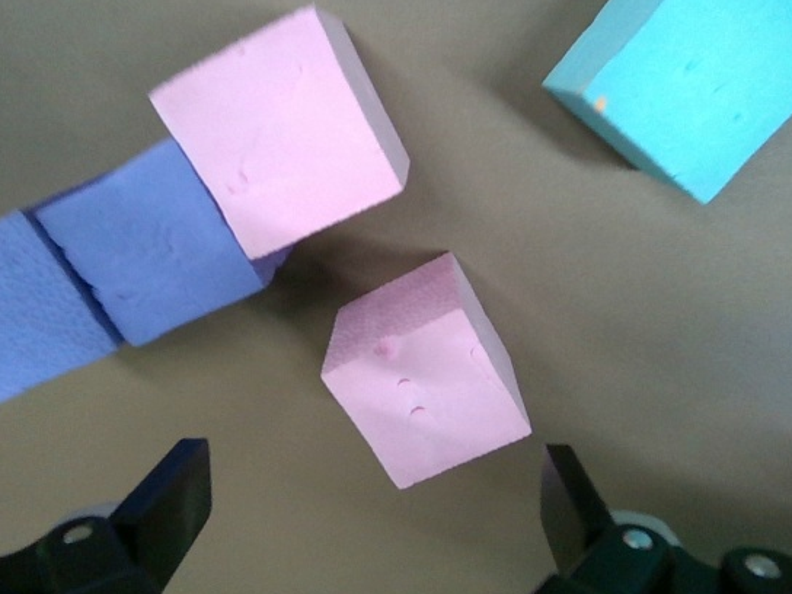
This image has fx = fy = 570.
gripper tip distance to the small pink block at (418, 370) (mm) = 52
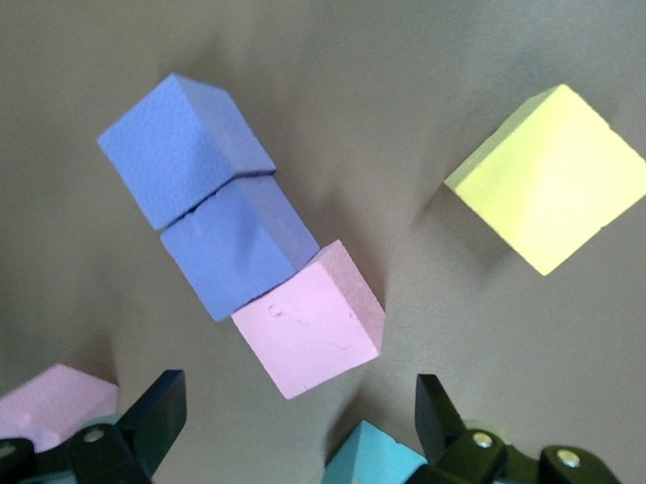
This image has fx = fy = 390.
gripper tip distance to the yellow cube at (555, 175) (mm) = 145
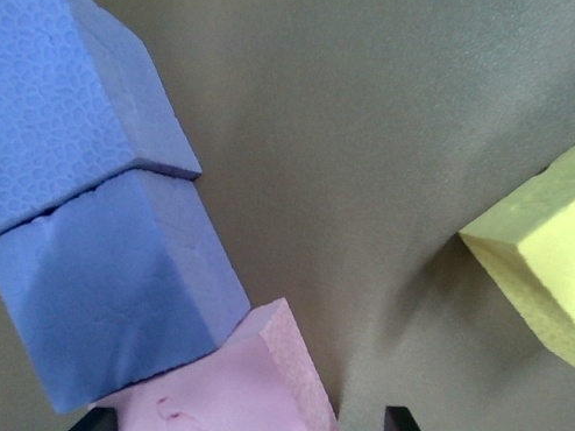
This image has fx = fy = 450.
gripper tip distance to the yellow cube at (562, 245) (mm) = 117
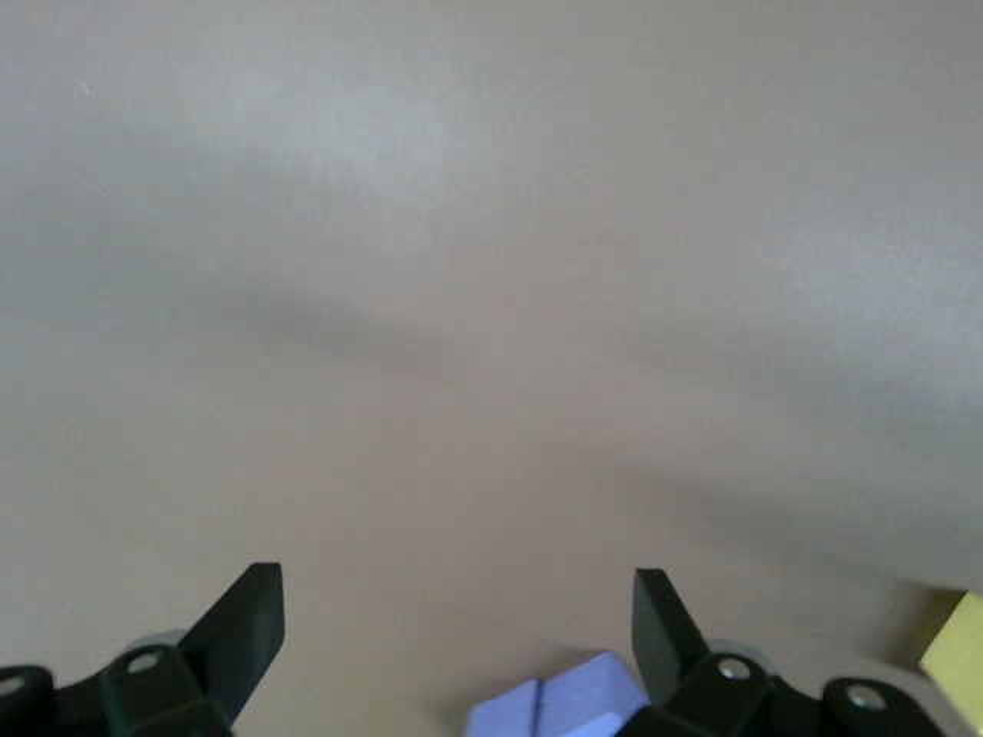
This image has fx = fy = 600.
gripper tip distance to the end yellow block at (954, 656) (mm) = 367
